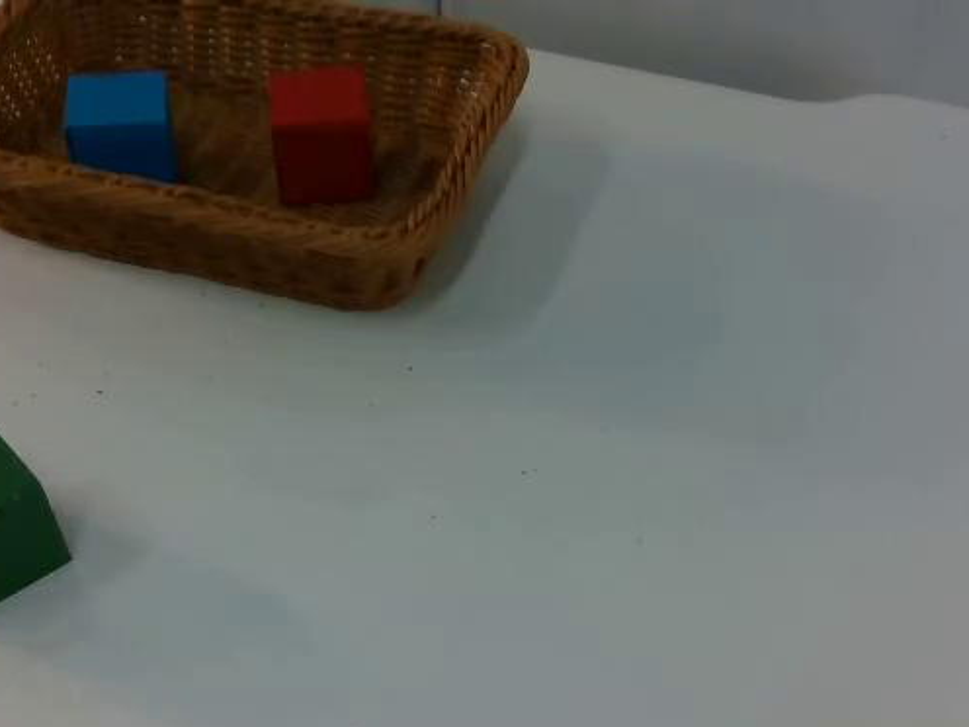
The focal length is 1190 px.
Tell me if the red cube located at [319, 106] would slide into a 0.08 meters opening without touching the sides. Yes.
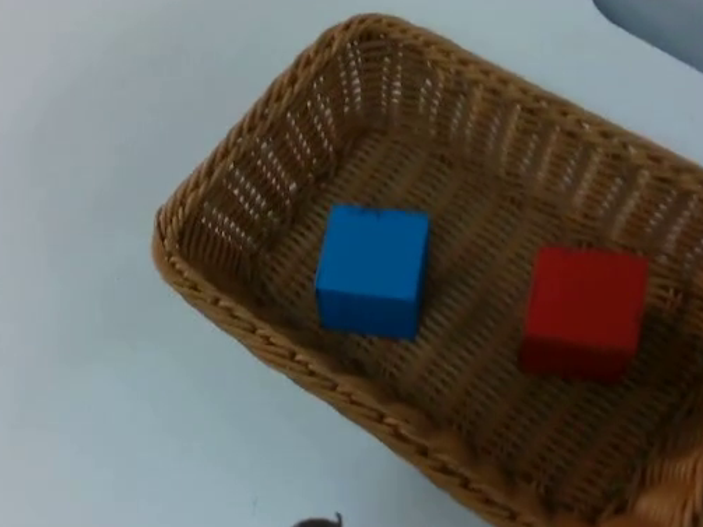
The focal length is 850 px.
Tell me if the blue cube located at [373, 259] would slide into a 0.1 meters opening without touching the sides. Yes.
